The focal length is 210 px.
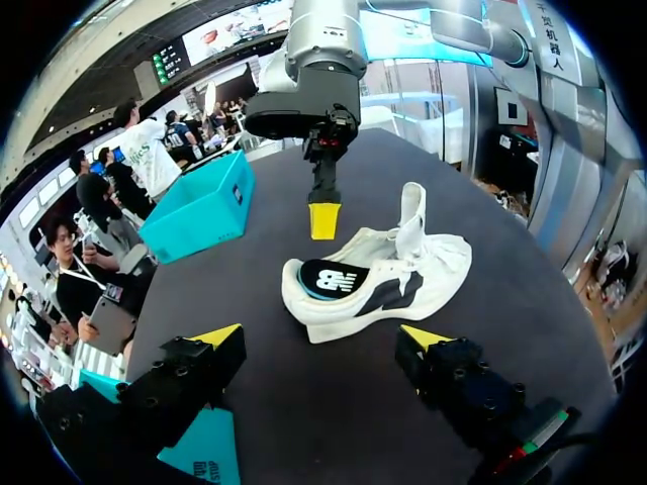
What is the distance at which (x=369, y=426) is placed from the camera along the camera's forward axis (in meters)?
0.184

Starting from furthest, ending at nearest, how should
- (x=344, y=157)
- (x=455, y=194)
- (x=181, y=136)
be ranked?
(x=181, y=136) > (x=344, y=157) > (x=455, y=194)

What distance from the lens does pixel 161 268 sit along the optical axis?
52.1 cm

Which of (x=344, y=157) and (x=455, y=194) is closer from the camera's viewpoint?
(x=455, y=194)

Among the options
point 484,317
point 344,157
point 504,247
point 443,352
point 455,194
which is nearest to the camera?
point 443,352

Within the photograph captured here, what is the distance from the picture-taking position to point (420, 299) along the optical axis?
256 mm

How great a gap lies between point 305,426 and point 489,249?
1.390ft

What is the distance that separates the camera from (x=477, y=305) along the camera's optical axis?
0.836 ft

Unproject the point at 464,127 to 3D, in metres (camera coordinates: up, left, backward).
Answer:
(1.124, -1.342, -1.442)

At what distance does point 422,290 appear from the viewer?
253 millimetres

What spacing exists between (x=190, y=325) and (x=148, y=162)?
1681 mm

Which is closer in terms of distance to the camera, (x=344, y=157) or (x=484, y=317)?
(x=484, y=317)

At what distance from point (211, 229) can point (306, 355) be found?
1.271 ft

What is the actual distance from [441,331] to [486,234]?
0.788 feet

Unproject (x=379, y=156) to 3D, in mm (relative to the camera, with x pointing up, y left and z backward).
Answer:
(323, -205, -689)

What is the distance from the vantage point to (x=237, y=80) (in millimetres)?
3836

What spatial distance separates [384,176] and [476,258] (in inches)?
14.17

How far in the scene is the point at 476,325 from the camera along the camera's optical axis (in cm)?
23.5

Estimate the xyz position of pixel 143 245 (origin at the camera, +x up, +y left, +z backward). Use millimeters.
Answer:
(22, 1655, -1475)

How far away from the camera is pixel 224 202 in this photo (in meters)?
0.457

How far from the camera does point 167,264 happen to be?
20.71 inches

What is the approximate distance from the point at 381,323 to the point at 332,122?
0.260 m

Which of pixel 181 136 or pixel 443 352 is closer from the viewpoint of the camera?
pixel 443 352
